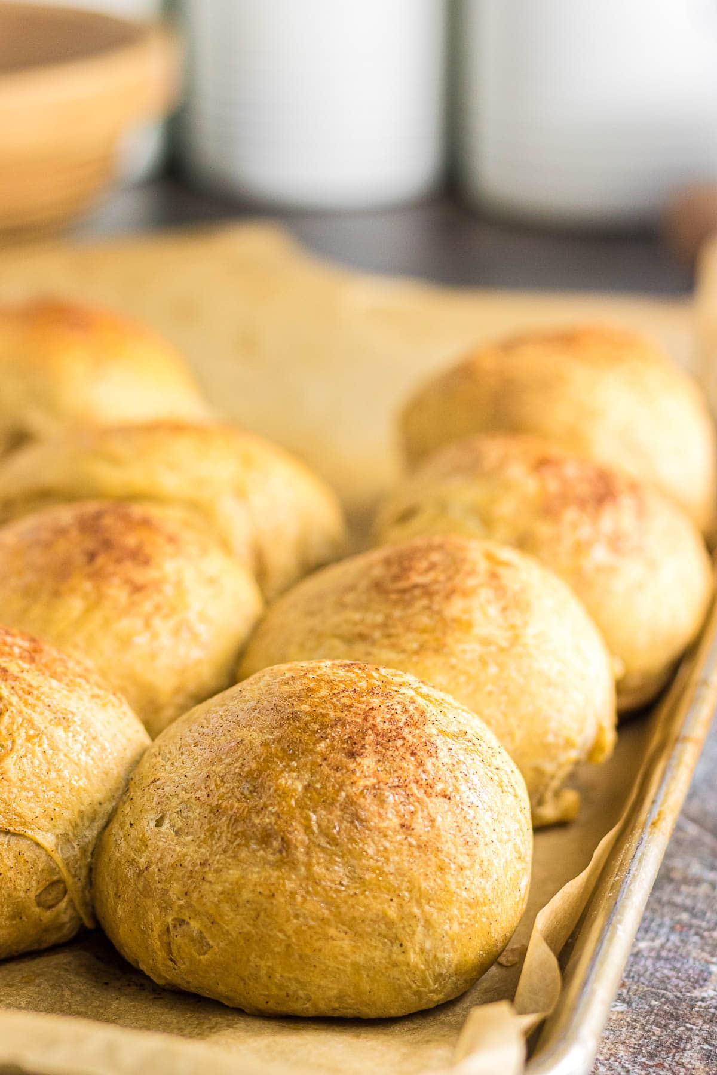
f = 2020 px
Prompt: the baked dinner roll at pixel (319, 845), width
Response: 7.8 cm

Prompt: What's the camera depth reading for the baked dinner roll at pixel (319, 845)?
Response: 35.3 cm

